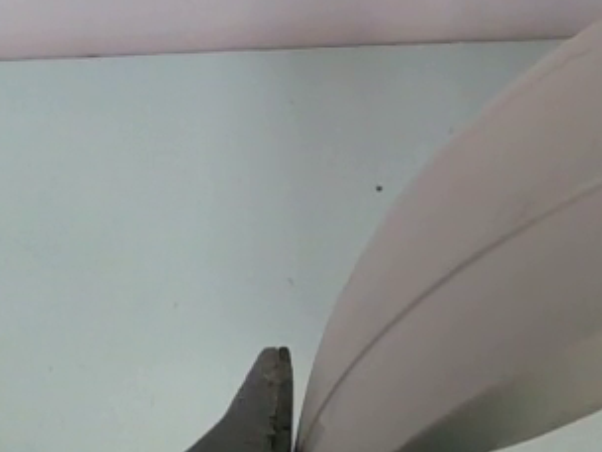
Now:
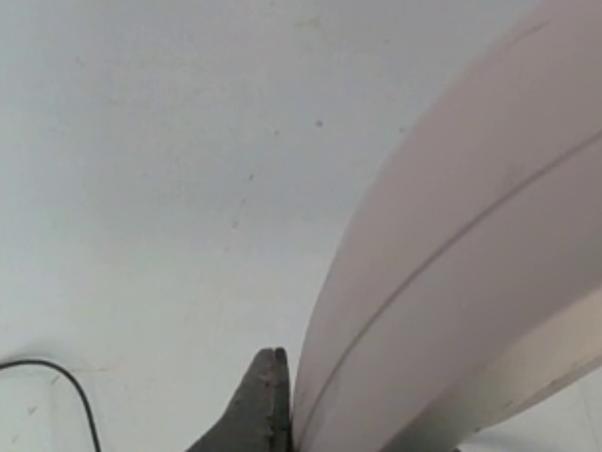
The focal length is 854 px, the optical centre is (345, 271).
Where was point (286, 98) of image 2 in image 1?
hidden
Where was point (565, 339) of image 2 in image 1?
moved
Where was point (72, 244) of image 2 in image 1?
hidden
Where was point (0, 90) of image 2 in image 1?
[221, 309]
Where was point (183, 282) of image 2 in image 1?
out of view
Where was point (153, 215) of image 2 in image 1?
hidden
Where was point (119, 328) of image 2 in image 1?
out of view
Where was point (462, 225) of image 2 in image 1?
moved
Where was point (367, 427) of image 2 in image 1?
on the gripper
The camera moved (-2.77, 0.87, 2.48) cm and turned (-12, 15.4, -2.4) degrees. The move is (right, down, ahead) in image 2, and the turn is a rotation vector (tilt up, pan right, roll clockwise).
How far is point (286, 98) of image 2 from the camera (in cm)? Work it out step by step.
Same point in image 1: hidden, so can't triangulate
Depth ≈ 52.1 cm
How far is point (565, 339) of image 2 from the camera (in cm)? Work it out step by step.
Same point in image 1: it moved, so can't triangulate
Depth ≈ 7.0 cm
